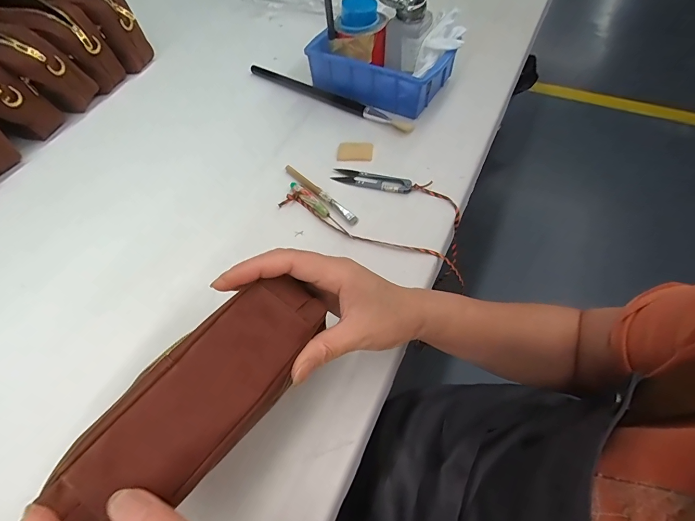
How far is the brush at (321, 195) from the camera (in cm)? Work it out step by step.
Edges: (286, 166), (356, 223)
Real span parallel to the image plane ≈ 11.1 cm
Span in pixels = sqrt((356 - 286)^2 + (223 - 166)^2) = 90 px
Focal length ≈ 360 px
Distance = focal length * real span / span in pixels = 360 * 11.1 / 90 = 44.4 cm
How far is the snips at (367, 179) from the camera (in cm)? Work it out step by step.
Edges: (332, 176), (412, 190)
Real span parallel to the image plane ≈ 10.2 cm
Span in pixels = sqrt((412 - 332)^2 + (190 - 176)^2) = 81 px
Distance = focal length * real span / span in pixels = 360 * 10.2 / 81 = 45.3 cm
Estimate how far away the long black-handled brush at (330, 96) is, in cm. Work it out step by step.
Edges: (250, 70), (413, 128)
Real span parallel to the image plane ≈ 26.5 cm
Span in pixels = sqrt((413 - 250)^2 + (128 - 70)^2) = 173 px
Distance = focal length * real span / span in pixels = 360 * 26.5 / 173 = 55.1 cm
